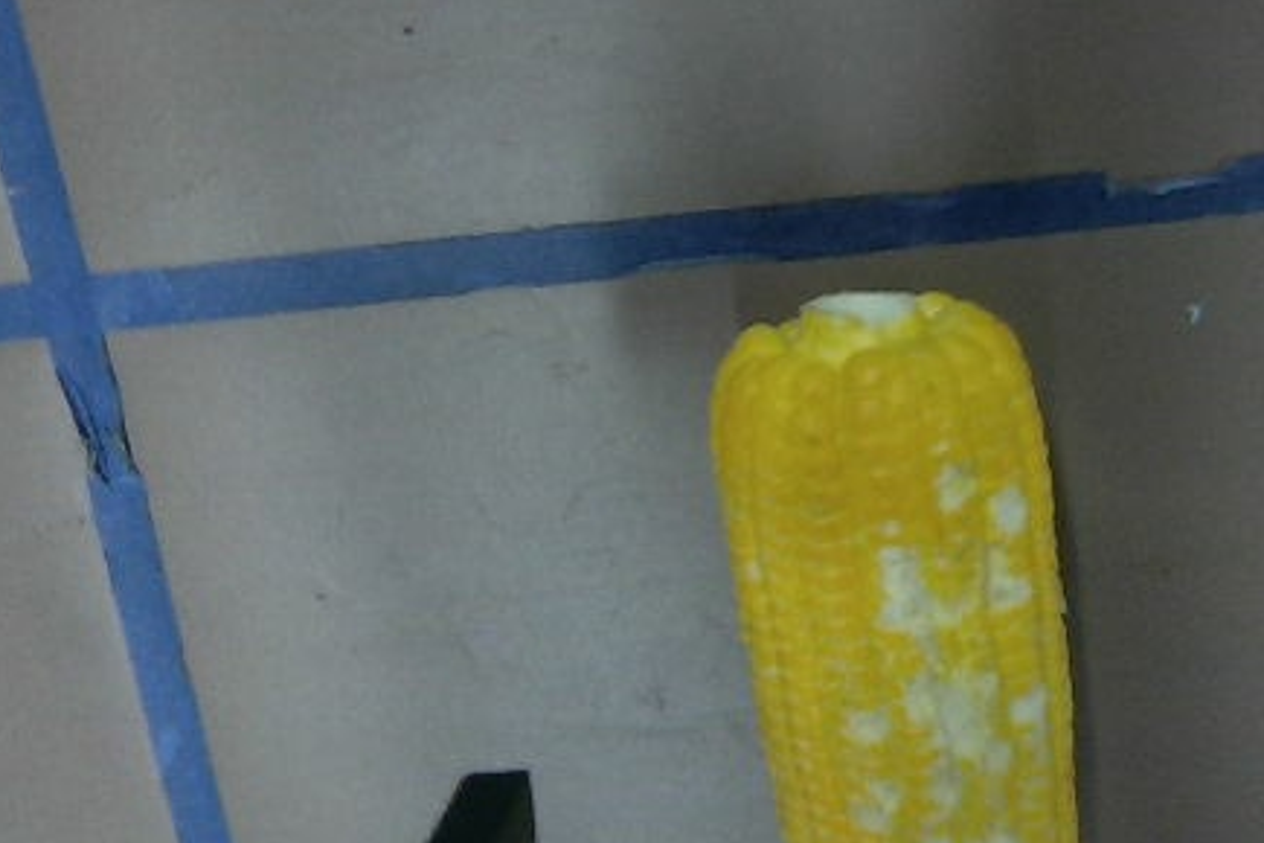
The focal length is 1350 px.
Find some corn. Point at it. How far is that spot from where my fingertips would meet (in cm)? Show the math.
Where the fingertips would meet: pixel (934, 799), depth ≈ 16.0 cm
Corn: pixel (876, 425), depth ≈ 18.9 cm
Ahead = object depth − fingertip depth = 18.9 − 16.0 = 2.9 cm
Right of the fingertips ≈ -0.6 cm
Down from the fingertips ≈ -4.2 cm
Straight-line distance = √(ahead² + right² + down²) = √(2.9² + (-0.6)² + (-4.2)²) = 5.1 cm
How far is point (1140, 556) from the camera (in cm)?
24.1
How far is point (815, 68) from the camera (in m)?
0.218
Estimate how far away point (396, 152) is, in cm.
21.9
